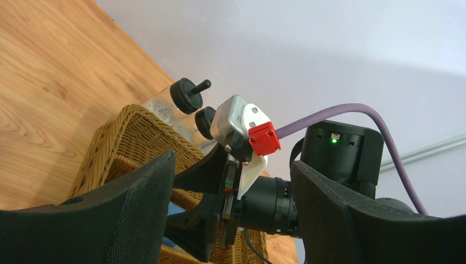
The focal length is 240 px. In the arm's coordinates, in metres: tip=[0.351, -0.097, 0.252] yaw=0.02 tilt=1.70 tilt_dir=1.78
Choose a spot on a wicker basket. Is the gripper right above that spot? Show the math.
Wicker basket: pixel (130, 141)
Going straight down, the gripper lands at: (37, 261)
Gap right in the image ≈ 0.011 m
Gap up in the image ≈ 0.191 m
Image right, in the arm's axes = (cos(yaw), sin(yaw)) = (cos(0.02), sin(0.02)) = (1.000, 0.020)
Image up, in the arm's axes = (-sin(yaw), cos(yaw)) = (-0.020, 1.000)
Move = gap right × image right + gap up × image up = 0.011 × (1.000, 0.020) + 0.191 × (-0.020, 1.000) = (0.007, 0.191) m
Goal = tip + move = (0.351, -0.097) + (0.007, 0.191) = (0.358, 0.094) m
Distance to move = √(0.007² + 0.191²) = 0.191 m
Lined up (within 0.02 m)? 0.191 ≥ 0.02, so no
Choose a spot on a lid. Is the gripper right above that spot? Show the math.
Lid: pixel (185, 92)
Going straight down, the gripper lands at: (37, 261)
Gap right in the image ≈ 0.014 m
Gap up in the image ≈ 0.261 m
Image right, in the arm's axes = (cos(yaw), sin(yaw)) = (cos(0.02), sin(0.02)) = (1.000, 0.020)
Image up, in the arm's axes = (-sin(yaw), cos(yaw)) = (-0.020, 1.000)
Move = gap right × image right + gap up × image up = 0.014 × (1.000, 0.020) + 0.261 × (-0.020, 1.000) = (0.009, 0.261) m
Goal = tip + move = (0.351, -0.097) + (0.009, 0.261) = (0.360, 0.164) m
Distance to move = √(0.009² + 0.261²) = 0.261 m
Lined up (within 0.02 m)? 0.261 ≥ 0.02, so no
